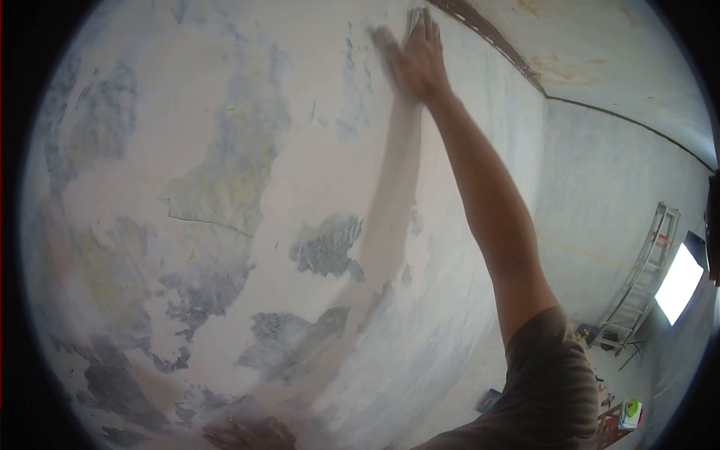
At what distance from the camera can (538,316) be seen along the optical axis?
190mm

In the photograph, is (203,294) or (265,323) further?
(265,323)

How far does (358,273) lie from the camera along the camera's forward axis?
12.09 inches

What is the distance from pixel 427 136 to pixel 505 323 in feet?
0.946

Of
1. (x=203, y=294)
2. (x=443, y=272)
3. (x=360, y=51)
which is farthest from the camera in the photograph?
(x=443, y=272)

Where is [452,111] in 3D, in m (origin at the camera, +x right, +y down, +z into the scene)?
(0.098, -0.143, 0.249)

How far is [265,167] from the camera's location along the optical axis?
17.9 cm

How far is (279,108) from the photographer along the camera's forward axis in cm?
16.9

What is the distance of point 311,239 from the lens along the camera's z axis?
0.779 feet

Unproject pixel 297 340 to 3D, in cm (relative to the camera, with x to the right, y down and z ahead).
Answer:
(-9.8, 14.6, 26.1)

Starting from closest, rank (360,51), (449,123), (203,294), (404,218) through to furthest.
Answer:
1. (203,294)
2. (360,51)
3. (449,123)
4. (404,218)

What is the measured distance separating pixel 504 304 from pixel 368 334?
235 mm

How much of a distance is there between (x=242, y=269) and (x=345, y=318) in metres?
0.176

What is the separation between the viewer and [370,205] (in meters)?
0.287

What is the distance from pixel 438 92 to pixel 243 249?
0.282 m

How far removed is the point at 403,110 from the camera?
27.6 cm

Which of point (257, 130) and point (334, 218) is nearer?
point (257, 130)

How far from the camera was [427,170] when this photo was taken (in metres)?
0.355

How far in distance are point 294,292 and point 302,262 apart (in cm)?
3.6

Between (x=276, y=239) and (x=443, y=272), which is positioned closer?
(x=276, y=239)

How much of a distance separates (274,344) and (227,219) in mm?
164

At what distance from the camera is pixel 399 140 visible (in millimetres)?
289

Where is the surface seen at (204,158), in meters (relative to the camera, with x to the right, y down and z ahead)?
(-0.129, -0.052, 0.136)
